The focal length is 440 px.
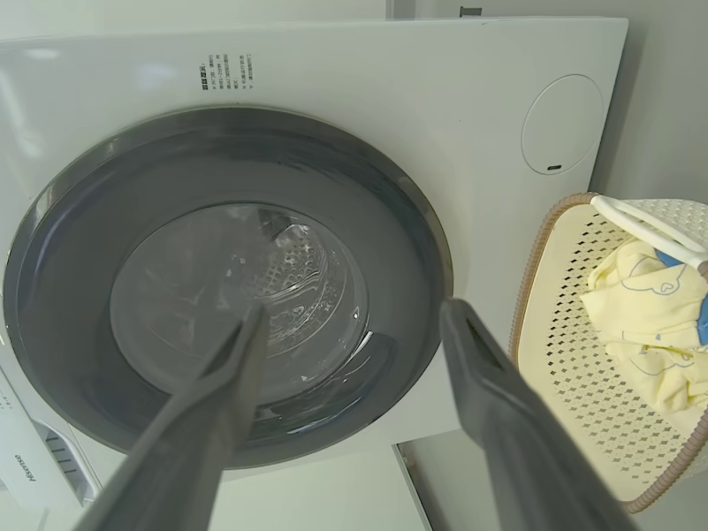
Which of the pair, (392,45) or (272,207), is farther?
(272,207)

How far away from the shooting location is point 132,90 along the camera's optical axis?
365mm

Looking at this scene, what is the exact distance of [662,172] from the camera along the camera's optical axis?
471 mm

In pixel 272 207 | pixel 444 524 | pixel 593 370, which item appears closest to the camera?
pixel 272 207

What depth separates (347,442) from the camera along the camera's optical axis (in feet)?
2.211

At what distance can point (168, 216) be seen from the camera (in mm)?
424

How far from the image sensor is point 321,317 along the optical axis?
591 millimetres

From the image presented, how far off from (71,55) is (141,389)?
1.216ft

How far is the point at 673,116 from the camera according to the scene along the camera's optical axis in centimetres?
45.0

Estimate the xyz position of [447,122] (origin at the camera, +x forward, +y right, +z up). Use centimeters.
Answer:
(44.8, 9.5, 14.6)

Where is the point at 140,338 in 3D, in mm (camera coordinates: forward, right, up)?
(513, -247, -85)

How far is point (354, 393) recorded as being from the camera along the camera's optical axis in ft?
1.937

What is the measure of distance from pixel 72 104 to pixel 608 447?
623 mm

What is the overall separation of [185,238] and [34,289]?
0.144 m

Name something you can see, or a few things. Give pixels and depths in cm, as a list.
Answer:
- door (58, 295): 41.3 cm

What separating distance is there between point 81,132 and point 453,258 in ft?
1.335

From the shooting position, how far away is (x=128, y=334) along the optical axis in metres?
0.503

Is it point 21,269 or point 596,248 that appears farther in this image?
point 596,248
